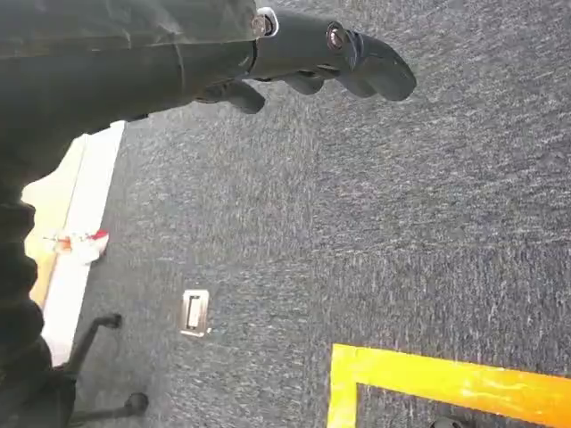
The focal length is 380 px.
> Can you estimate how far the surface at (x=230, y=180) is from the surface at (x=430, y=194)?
~22.3 inches
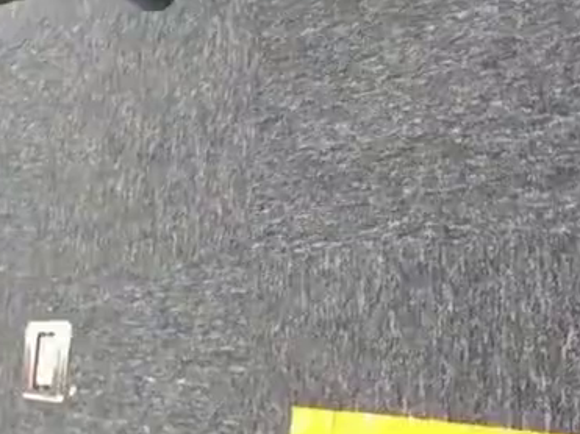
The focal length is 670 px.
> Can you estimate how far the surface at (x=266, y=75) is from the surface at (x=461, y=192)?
~11.9 inches
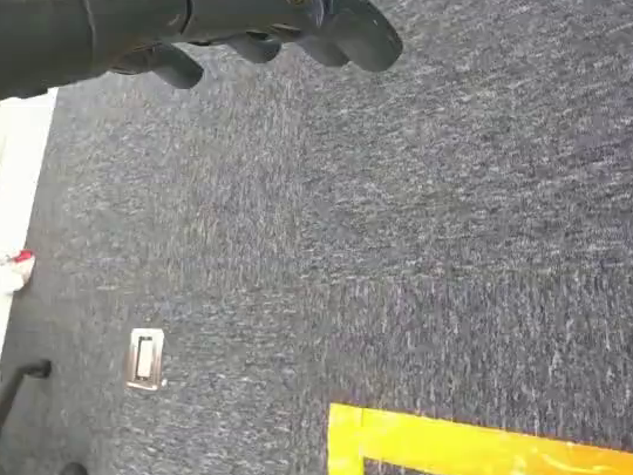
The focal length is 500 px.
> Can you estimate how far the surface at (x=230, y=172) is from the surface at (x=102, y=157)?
~21.5 inches
